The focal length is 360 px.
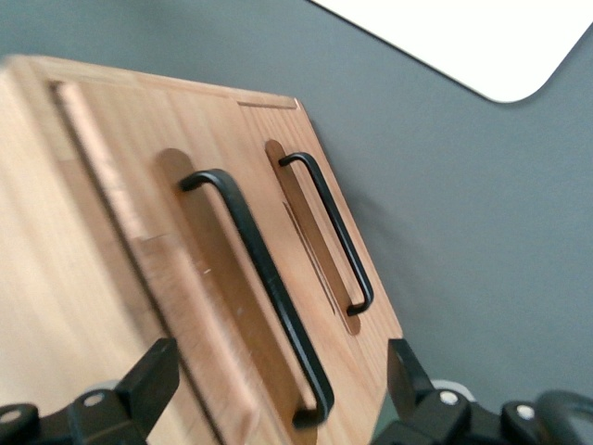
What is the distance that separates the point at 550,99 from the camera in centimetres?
34.4

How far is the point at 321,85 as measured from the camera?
43.5cm

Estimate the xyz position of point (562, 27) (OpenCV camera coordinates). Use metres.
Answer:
(0.241, -0.180, 0.325)

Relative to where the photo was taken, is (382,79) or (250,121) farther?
(382,79)

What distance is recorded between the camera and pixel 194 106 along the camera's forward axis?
0.772ft

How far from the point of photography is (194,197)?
0.199 m

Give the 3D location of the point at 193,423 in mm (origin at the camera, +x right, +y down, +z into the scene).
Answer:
(-47, 87, 154)

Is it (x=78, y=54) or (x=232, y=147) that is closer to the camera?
(x=232, y=147)

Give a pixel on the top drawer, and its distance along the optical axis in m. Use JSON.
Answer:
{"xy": [190, 279], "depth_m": 0.176}

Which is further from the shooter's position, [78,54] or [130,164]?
[78,54]

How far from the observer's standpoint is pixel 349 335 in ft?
1.027

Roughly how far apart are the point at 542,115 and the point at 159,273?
0.379 meters

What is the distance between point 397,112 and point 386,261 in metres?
0.183

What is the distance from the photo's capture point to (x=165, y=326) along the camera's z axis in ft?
0.521

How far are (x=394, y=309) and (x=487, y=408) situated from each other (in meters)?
0.168

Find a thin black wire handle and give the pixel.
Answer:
(264,279)

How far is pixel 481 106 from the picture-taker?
0.370m

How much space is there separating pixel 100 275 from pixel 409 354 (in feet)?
0.414

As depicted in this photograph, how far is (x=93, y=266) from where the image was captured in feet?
0.491
